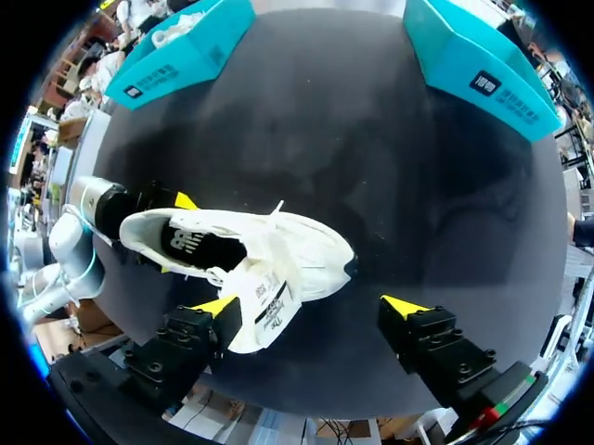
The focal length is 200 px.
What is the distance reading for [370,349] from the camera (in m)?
0.24

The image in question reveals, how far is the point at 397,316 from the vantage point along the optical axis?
0.272ft

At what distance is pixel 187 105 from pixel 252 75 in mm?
153

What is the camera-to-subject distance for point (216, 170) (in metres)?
0.27

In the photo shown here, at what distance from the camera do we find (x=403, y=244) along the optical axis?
0.789 feet

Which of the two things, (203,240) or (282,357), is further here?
(282,357)

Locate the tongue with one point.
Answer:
[264, 301]

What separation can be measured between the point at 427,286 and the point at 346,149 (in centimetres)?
22.6

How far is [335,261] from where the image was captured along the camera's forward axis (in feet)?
0.63

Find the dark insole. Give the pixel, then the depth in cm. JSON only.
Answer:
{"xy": [194, 245], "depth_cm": 23.0}

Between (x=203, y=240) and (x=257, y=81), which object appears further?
(x=257, y=81)

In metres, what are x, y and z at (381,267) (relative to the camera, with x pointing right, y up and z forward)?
(0.094, -0.052, 0.243)

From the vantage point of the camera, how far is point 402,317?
7.8 centimetres

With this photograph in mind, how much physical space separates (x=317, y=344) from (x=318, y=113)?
341mm

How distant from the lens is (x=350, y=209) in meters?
0.25

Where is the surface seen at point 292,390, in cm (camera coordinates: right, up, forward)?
(-3.0, -27.9, 24.7)

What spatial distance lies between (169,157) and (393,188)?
39.2 centimetres

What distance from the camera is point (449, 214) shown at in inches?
9.20

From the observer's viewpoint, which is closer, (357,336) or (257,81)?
(357,336)
